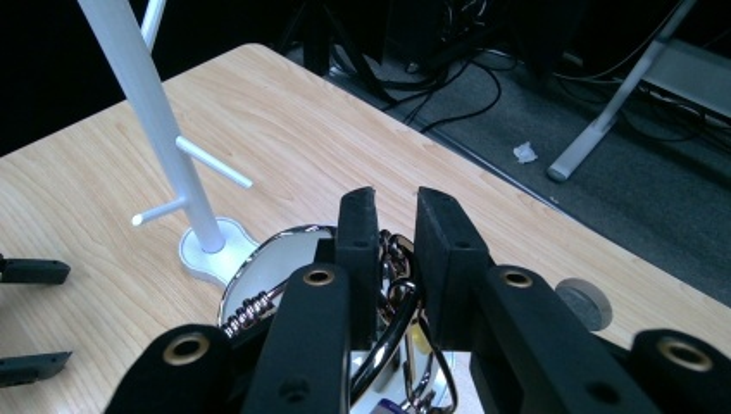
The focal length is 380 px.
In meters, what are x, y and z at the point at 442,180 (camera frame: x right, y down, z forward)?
(0.085, -0.029, 0.411)

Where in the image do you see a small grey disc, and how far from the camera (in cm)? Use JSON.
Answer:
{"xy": [583, 302], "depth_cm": 34.6}

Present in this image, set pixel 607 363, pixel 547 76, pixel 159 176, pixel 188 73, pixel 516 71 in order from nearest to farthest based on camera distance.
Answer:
1. pixel 607 363
2. pixel 159 176
3. pixel 188 73
4. pixel 547 76
5. pixel 516 71

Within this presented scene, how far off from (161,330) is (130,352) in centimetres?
2.5

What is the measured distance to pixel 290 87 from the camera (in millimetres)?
498

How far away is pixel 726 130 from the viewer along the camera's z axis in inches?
59.40

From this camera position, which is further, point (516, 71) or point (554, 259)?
point (516, 71)

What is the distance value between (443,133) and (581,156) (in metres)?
0.49

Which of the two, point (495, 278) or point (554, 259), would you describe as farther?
point (554, 259)

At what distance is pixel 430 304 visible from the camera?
8.8 centimetres

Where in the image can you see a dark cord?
(397, 319)

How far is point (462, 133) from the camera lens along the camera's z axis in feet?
4.68

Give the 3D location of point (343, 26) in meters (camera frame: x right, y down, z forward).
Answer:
(-0.076, -0.652, 1.354)

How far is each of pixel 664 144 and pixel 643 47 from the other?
379 millimetres

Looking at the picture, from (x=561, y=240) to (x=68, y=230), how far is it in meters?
0.47

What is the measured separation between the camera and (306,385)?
0.164ft

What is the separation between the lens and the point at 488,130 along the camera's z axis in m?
1.45

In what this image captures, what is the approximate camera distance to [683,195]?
129.7 centimetres

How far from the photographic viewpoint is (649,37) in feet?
4.62
